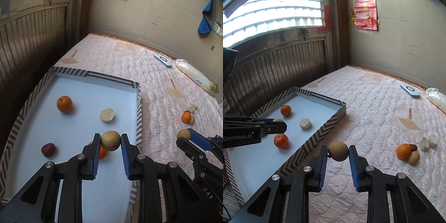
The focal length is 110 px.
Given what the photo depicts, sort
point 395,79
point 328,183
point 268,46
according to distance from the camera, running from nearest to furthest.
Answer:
point 328,183 → point 268,46 → point 395,79

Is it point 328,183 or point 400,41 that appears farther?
point 400,41

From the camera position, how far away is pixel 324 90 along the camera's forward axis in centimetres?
40.1

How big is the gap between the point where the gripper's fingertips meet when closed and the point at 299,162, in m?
0.10

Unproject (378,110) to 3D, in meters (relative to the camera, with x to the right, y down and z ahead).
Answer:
(0.128, -0.004, 0.290)

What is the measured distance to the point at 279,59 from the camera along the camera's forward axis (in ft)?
1.34

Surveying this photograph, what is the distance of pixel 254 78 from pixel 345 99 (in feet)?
1.28

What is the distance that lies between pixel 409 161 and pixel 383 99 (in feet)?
0.75

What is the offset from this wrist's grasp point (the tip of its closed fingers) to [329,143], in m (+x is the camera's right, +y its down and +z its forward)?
(-0.013, 0.018, 0.091)

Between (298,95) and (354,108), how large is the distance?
208 mm

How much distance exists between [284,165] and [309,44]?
60.3 centimetres

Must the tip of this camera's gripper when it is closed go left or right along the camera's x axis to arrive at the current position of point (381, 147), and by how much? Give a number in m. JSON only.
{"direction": "right", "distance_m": 0.096}

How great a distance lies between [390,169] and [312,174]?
160 millimetres

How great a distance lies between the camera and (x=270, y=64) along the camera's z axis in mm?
381

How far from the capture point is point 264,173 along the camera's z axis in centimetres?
15.8

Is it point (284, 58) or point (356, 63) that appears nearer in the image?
point (284, 58)

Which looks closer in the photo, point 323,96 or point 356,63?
point 323,96

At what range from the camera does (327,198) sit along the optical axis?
0.423 feet

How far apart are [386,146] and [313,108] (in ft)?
0.73

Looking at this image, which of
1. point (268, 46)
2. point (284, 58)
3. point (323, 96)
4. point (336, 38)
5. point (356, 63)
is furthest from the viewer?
point (356, 63)

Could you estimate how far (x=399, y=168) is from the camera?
0.507ft

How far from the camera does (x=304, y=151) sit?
0.18m

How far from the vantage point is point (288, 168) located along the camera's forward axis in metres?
0.16

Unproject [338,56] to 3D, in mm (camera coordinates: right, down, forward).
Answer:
(25, -416, 718)

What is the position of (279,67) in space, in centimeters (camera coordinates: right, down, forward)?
(-26.0, -21.7, 42.6)

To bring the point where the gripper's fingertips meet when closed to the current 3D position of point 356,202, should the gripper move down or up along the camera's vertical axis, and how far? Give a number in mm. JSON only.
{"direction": "down", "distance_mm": 93}

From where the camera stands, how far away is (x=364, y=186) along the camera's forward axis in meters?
0.06
